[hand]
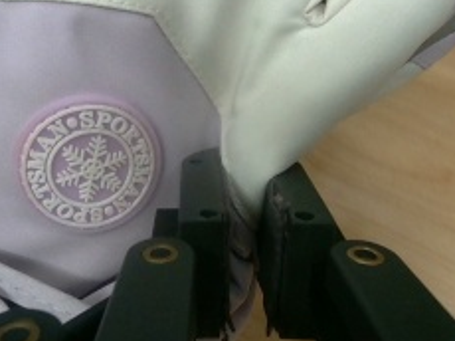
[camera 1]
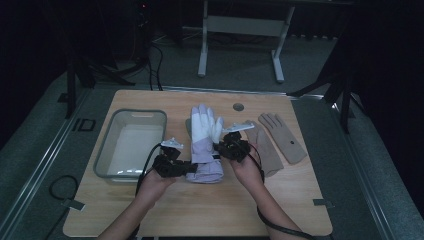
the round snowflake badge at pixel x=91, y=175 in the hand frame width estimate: 2.8 cm
